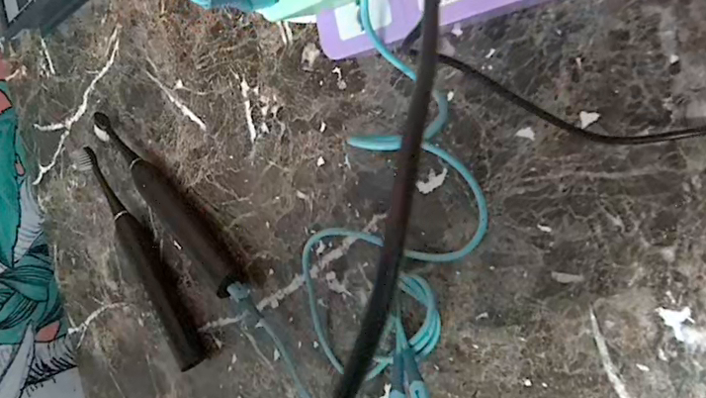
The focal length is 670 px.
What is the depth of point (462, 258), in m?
0.33
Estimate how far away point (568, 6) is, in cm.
27.3
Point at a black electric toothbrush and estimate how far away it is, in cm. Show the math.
Pixel: (132, 239)
Edge pixels: (87, 148), (196, 363)
Size in the image = √((196 − 87)² + (363 − 148)²) = 241 px
Real size ≈ 21.0 cm
Distance = focal length × real size / size in the image = 670 × 21.0 / 241 = 58.4 cm
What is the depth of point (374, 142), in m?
0.36
